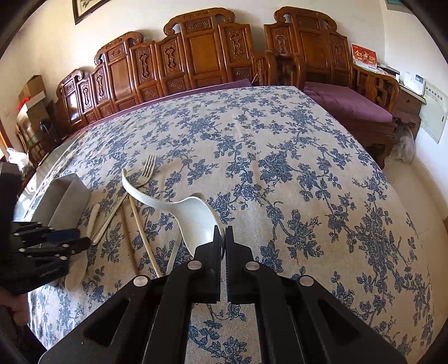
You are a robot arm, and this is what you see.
1. What distance separates the large white ladle at (178, 207) from the camera?
A: 77 millimeters B: 294 millimeters C: 576 millimeters D: 150 millimeters
D: 150 millimeters
2. Which one is closer up, the purple-cushioned bench at (347, 103) or the spot at pixel (173, 196)?
A: the purple-cushioned bench at (347, 103) B: the spot at pixel (173, 196)
B: the spot at pixel (173, 196)
3. Which is the more faraway one, the spot at pixel (200, 152) or the spot at pixel (255, 85)?
A: the spot at pixel (255, 85) B: the spot at pixel (200, 152)
A: the spot at pixel (255, 85)
4. how far is it the purple-cushioned bench at (347, 103) to the large white ladle at (178, 207)
A: 120 millimeters B: 899 millimeters C: 460 millimeters D: 235 millimeters
B: 899 millimeters
5. which is nearer, the spot at pixel (265, 131) or the spot at pixel (261, 188)
A: the spot at pixel (265, 131) B: the spot at pixel (261, 188)
B: the spot at pixel (261, 188)
6. Please compare the spot at pixel (306, 270) and the spot at pixel (182, 71) and say which is nearer to the camera.
A: the spot at pixel (306, 270) B: the spot at pixel (182, 71)
A: the spot at pixel (306, 270)
